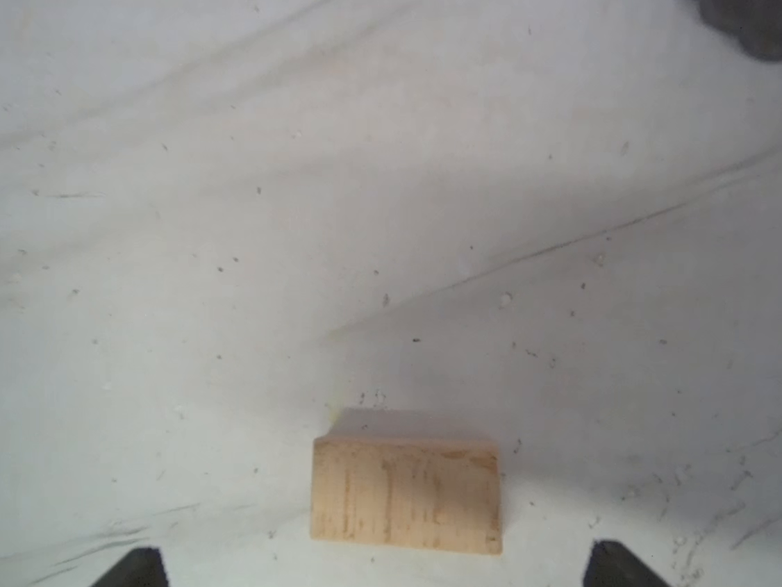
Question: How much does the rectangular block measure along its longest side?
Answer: About 2.3 in.

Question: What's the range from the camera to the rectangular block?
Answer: 5.7 in, roughly.

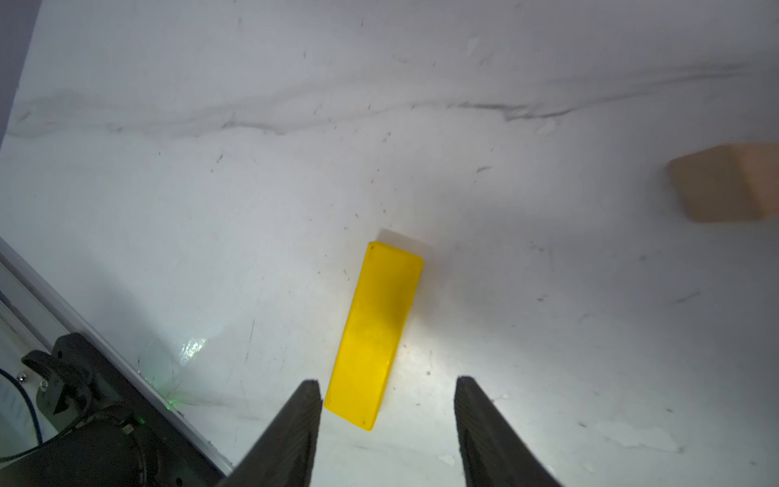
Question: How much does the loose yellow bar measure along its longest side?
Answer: About 3.7 in.

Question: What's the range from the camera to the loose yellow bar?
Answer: 5.8 in, roughly.

